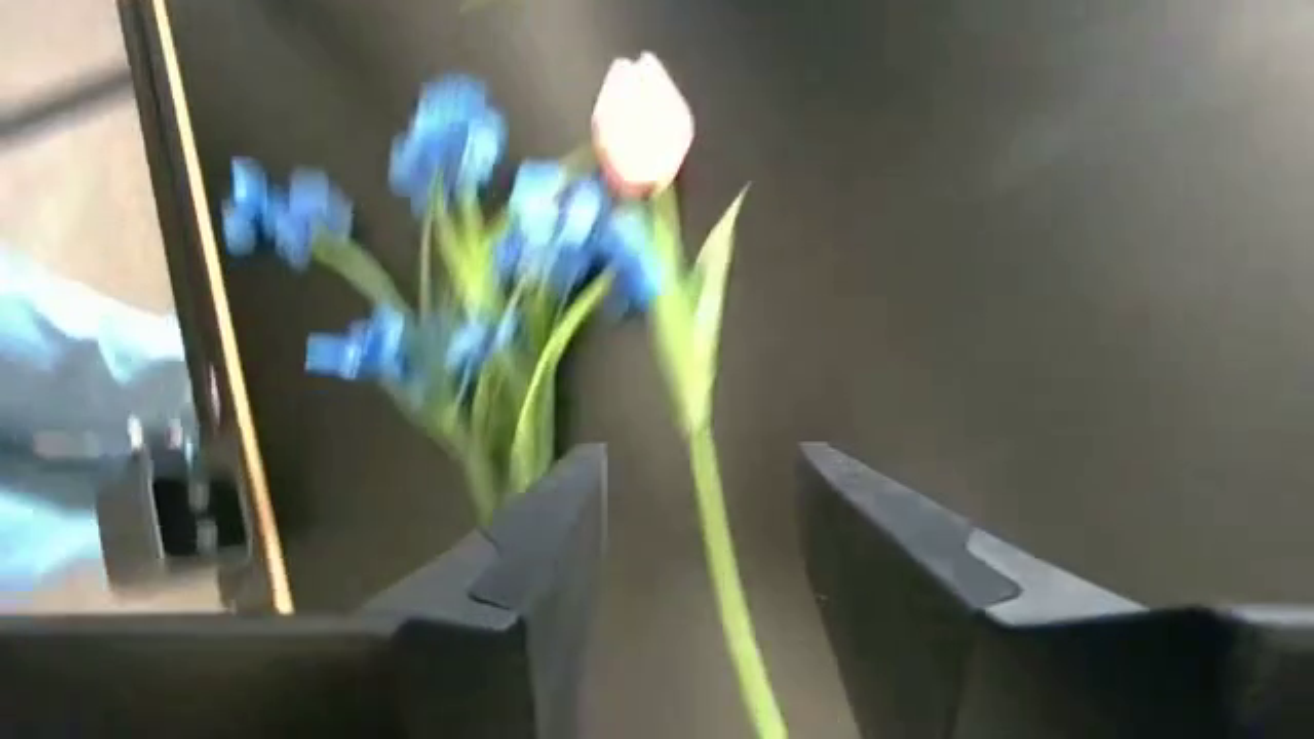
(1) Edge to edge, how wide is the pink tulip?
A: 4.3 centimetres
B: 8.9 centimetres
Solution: A: 4.3 centimetres
